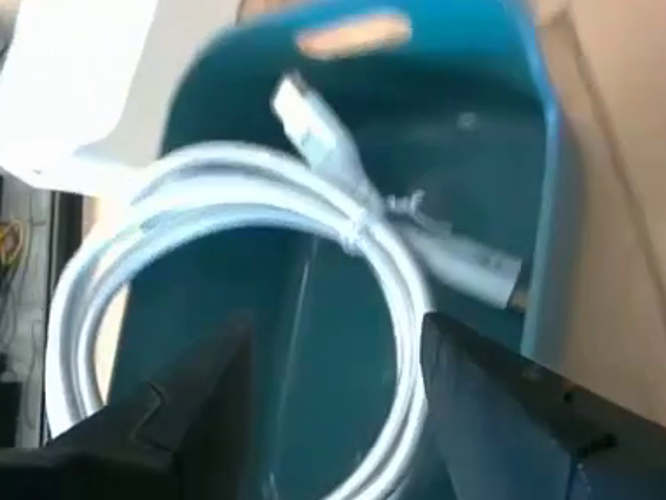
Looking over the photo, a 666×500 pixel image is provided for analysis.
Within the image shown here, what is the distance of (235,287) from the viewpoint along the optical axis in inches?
9.38

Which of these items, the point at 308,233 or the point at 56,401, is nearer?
the point at 56,401

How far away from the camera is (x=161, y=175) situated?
0.617ft

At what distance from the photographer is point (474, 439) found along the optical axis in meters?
0.085

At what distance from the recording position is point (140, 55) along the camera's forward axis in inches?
11.60

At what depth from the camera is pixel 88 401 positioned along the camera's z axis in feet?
0.628

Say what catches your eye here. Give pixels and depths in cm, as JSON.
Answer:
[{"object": "white coil", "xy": [250, 198], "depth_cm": 18.8}, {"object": "bin", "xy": [476, 91], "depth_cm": 20.2}]

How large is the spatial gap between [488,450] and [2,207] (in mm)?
3817

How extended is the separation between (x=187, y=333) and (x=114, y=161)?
0.425 feet

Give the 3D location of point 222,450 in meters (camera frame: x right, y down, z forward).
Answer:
(-0.015, 0.028, 0.078)

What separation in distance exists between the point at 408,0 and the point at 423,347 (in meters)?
0.102

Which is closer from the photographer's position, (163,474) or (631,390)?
(163,474)

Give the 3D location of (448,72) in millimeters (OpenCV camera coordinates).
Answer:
(39, -60, 194)

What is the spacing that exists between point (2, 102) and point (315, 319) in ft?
0.909

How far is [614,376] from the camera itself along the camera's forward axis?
178 mm

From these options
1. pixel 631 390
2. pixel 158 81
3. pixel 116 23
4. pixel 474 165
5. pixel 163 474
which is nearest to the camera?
pixel 163 474

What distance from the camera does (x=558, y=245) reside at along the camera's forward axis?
155mm

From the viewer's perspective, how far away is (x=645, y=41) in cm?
18.7
